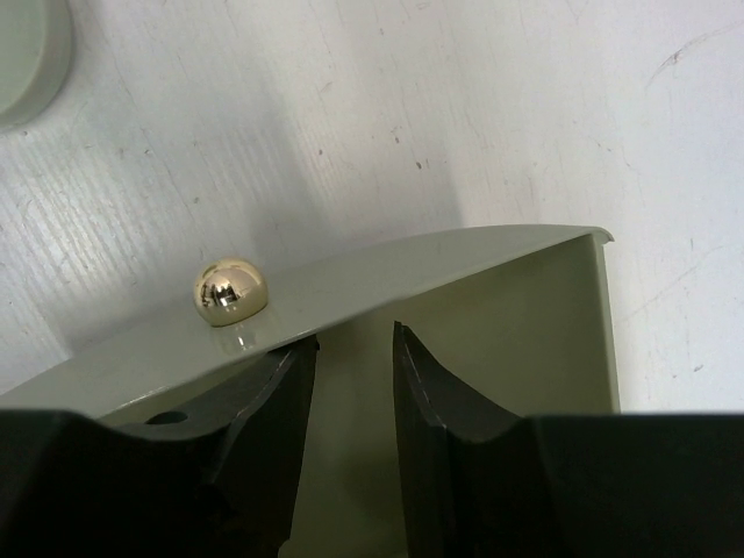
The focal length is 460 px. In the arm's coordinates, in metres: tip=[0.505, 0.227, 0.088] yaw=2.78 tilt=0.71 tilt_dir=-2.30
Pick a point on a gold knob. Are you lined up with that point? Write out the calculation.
Gold knob: at (230, 285)
Going straight down, the gripper lands at: (316, 290)
Offset right in the picture: about -0.038 m
Offset up in the picture: about 0.020 m
Picture right, in the arm's axes = (cos(yaw), sin(yaw)) = (cos(2.78), sin(2.78)) = (-0.935, 0.354)
Picture up, in the arm's axes = (-sin(yaw), cos(yaw)) = (-0.354, -0.935)
Move = offset right * picture right + offset up * picture up = -0.038 * (-0.935, 0.354) + 0.020 * (-0.354, -0.935) = (0.028, -0.032) m
New position = tip + move = (0.505, 0.227) + (0.028, -0.032) = (0.533, 0.195) m
Length of the move = sqrt(0.028^2 + (-0.032)^2) = 0.043 m
Lined up (within 0.02 m)? 0.043 >= 0.02, so no
